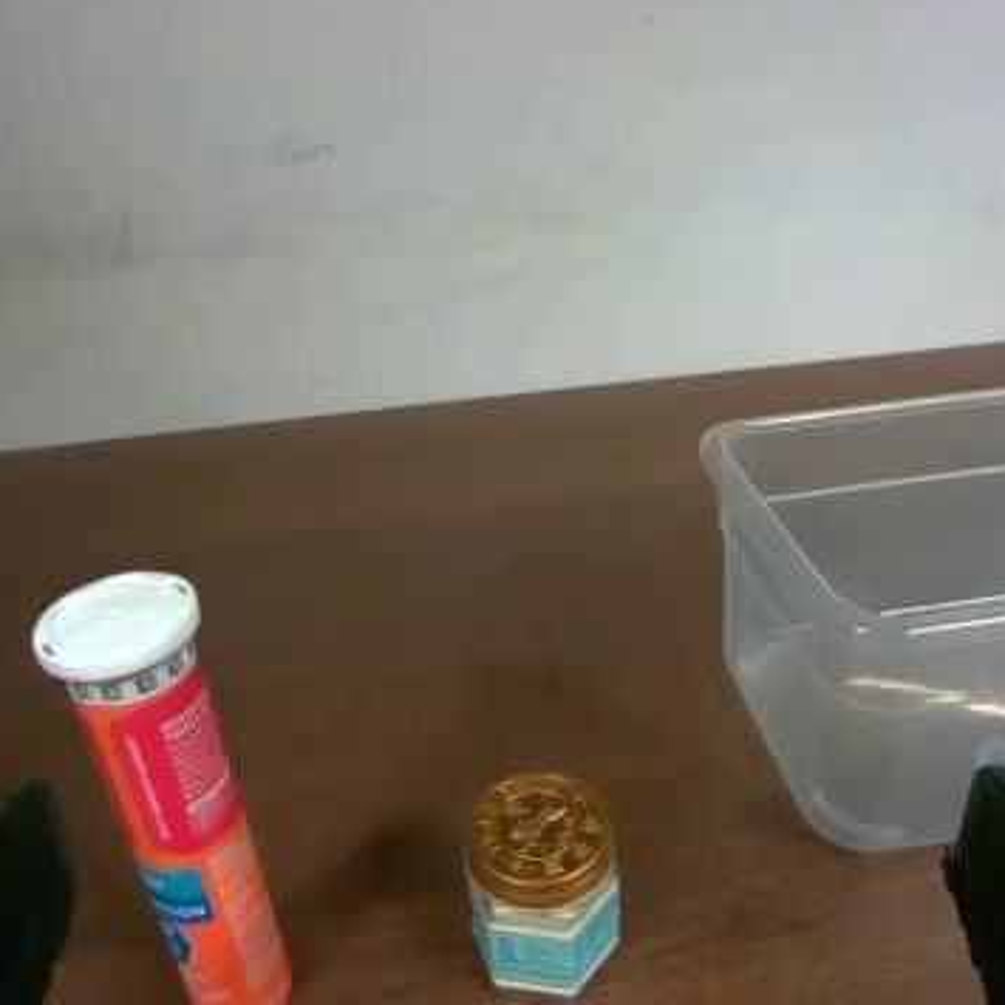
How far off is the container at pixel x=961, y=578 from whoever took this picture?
39.4 centimeters.

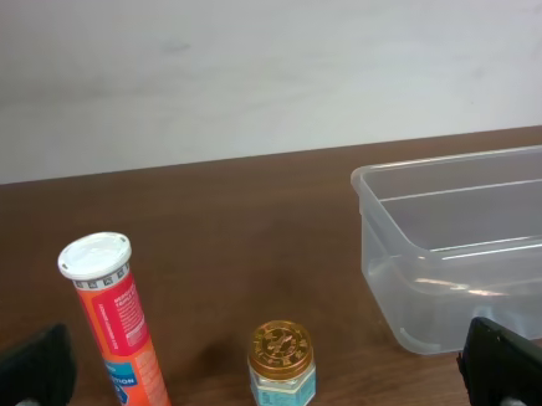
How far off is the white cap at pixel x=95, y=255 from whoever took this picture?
19.7 centimeters.

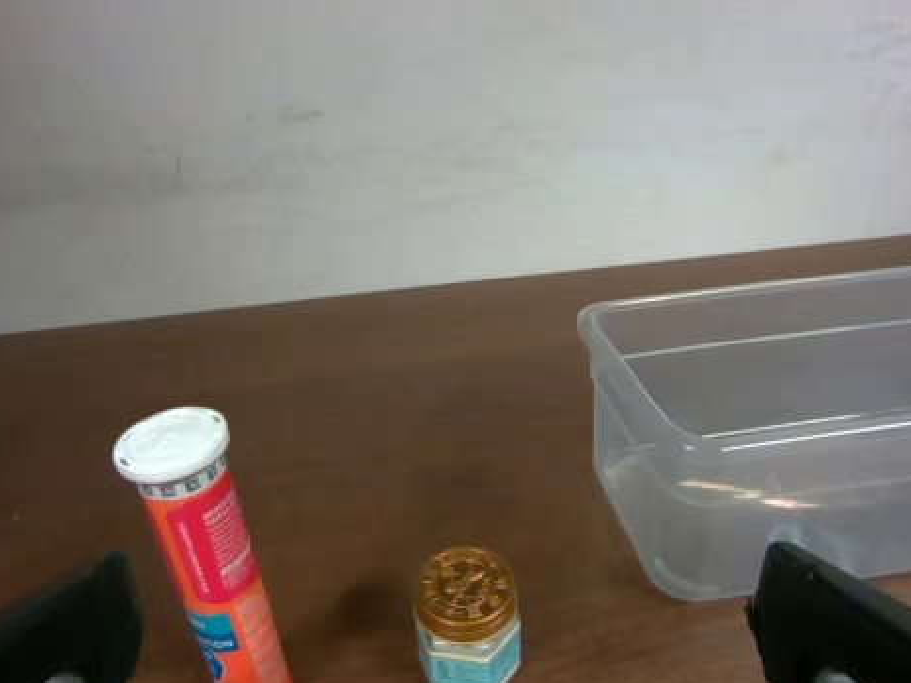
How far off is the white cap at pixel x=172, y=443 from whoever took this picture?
19.7 centimeters.

